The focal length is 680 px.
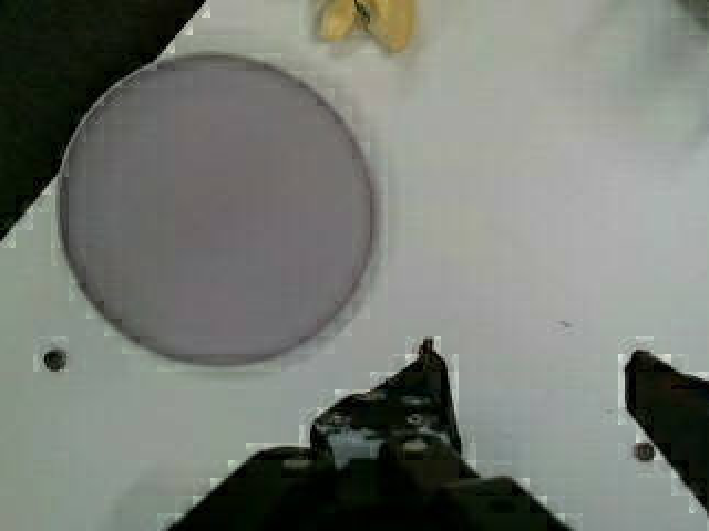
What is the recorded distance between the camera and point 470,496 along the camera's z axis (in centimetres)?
8.7

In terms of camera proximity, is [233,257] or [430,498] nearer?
[430,498]

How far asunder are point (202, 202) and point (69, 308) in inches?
5.76

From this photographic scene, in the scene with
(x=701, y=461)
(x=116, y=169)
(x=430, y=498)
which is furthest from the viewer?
(x=116, y=169)

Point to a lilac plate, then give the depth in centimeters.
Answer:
(213, 209), 52.3 centimeters

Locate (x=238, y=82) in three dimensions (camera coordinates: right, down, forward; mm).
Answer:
(-87, -137, 520)

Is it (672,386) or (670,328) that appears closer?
(672,386)

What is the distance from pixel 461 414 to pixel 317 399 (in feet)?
0.382

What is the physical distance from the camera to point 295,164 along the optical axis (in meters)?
0.522

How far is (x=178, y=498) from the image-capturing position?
563mm

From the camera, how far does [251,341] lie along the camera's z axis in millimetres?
526

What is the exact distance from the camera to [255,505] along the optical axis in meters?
0.095

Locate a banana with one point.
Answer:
(368, 21)

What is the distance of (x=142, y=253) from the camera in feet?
1.721

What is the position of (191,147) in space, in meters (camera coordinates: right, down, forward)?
(-0.121, -0.089, 0.521)

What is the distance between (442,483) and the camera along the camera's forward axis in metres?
0.098

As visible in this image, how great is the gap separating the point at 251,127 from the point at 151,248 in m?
0.118

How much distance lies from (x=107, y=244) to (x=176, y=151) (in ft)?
0.281

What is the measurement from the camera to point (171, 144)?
1.706ft
